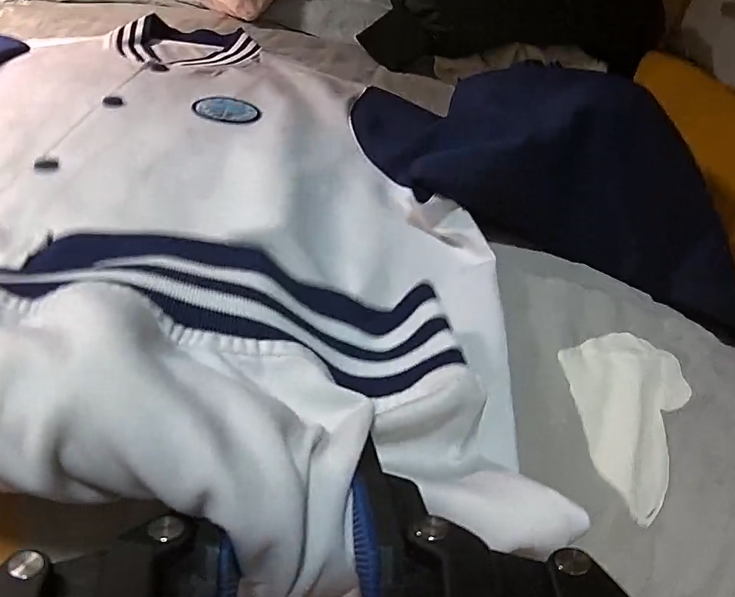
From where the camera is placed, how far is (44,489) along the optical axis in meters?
0.09

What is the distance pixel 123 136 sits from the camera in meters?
0.28

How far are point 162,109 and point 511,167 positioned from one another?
26.9 centimetres

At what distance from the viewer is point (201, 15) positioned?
0.59 m

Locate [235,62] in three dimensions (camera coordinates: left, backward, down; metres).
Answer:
(0.136, -0.459, -0.263)

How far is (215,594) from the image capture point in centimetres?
6.4

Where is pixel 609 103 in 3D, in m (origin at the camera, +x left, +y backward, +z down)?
(-0.211, -0.339, -0.164)

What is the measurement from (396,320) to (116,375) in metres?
0.13

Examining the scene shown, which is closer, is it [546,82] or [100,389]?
[100,389]

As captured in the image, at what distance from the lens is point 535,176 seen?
31.9 cm

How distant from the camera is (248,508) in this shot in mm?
88

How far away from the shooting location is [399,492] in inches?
3.71

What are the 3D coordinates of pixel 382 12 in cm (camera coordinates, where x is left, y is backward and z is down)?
(-4.0, -67.4, -46.9)

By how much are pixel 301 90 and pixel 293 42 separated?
227 mm

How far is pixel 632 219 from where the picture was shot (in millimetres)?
341

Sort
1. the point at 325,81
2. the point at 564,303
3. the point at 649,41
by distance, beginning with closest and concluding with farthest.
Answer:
the point at 564,303, the point at 325,81, the point at 649,41

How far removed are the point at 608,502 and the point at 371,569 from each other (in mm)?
161

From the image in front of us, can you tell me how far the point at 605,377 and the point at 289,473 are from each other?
0.20m

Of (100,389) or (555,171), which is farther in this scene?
(555,171)

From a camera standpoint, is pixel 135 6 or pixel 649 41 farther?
pixel 649 41

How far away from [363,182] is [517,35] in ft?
1.65

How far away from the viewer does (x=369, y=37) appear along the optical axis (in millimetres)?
622

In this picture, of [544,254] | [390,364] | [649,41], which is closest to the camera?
[390,364]
